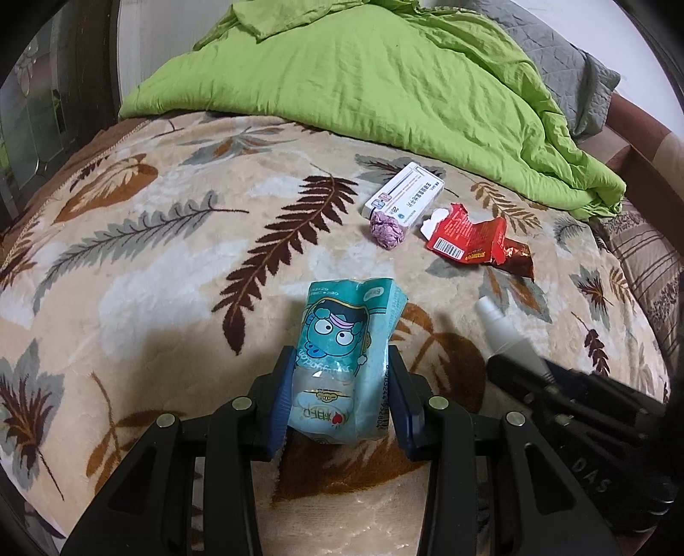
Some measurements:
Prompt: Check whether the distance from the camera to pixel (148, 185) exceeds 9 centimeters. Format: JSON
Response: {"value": true}

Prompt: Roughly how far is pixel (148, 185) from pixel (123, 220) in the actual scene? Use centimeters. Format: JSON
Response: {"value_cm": 6.4}

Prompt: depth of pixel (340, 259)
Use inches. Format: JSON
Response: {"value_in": 8.5}

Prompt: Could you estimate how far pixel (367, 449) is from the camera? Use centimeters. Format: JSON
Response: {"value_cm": 12.3}

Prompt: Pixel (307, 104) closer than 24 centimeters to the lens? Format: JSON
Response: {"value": false}

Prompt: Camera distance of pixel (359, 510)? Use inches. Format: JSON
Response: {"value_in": 3.9}

